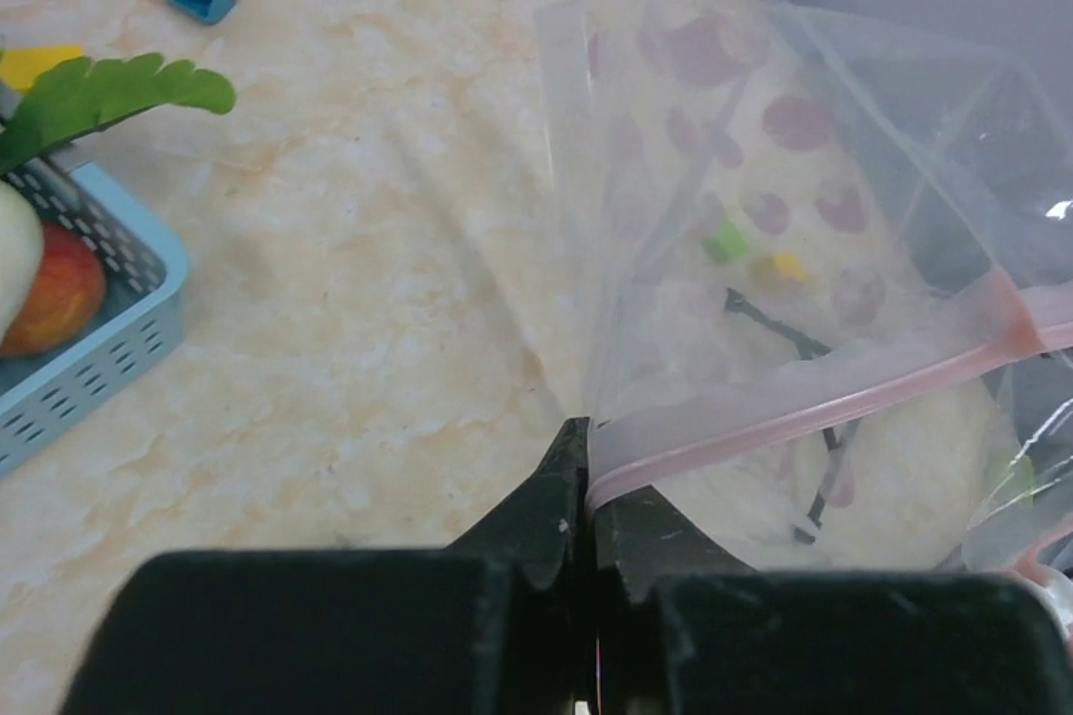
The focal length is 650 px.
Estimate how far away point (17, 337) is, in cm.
27.1
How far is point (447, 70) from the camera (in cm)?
47.1
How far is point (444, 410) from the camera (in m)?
0.386
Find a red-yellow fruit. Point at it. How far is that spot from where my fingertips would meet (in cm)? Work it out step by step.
Where the fingertips would meet: at (590, 441), depth ~ 14.9 cm
Red-yellow fruit: at (67, 289), depth ~ 27.5 cm
Ahead = object depth - fingertip depth = 27.5 - 14.9 = 12.6 cm
Right of the fingertips ~ -22.6 cm
Down from the fingertips ~ -4.9 cm
Distance = sqrt(ahead**2 + right**2 + down**2) = sqrt(12.6**2 + (-22.6)**2 + (-4.9)**2) = 26.3 cm
